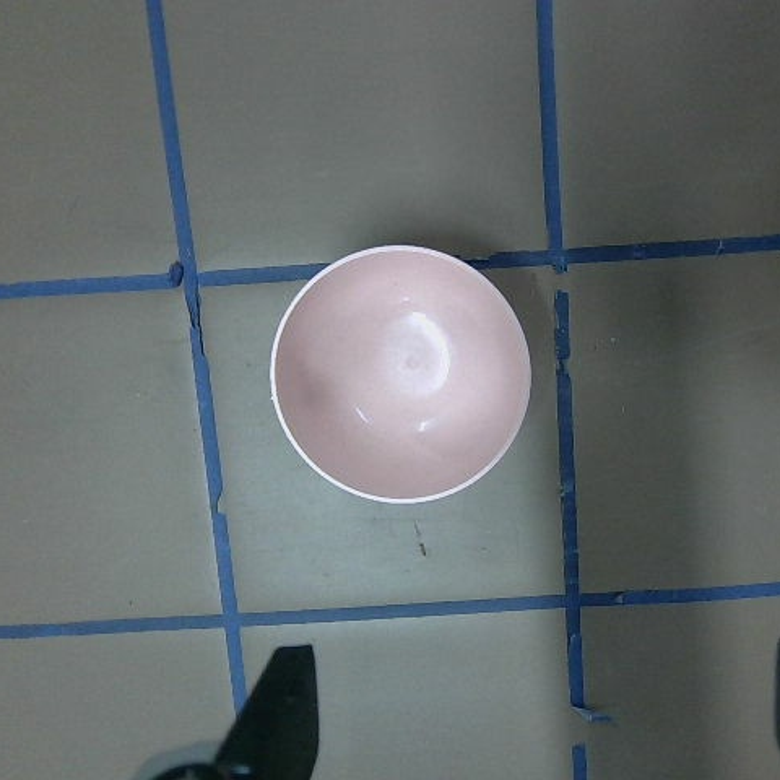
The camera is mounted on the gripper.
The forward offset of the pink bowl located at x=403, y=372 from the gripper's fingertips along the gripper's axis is 335 mm.
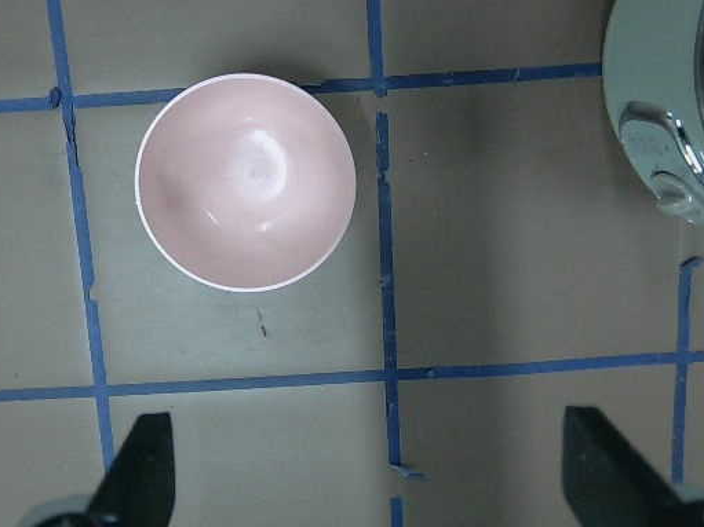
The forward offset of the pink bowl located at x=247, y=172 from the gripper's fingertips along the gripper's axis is 334 mm.
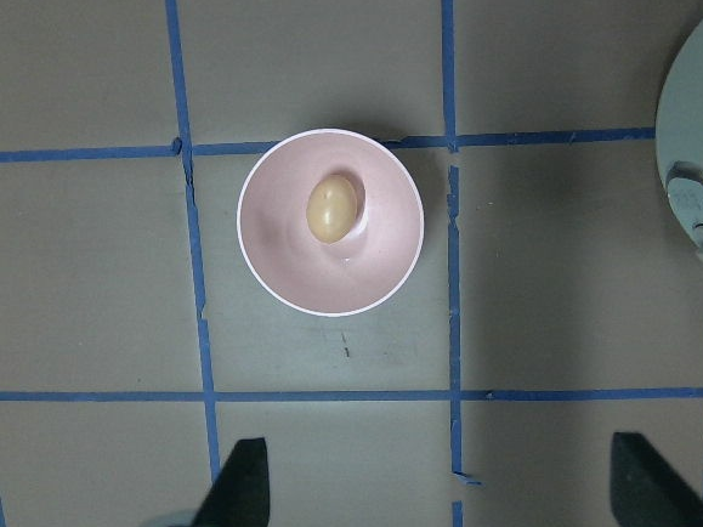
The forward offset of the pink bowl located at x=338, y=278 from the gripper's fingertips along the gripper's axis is 344 mm.
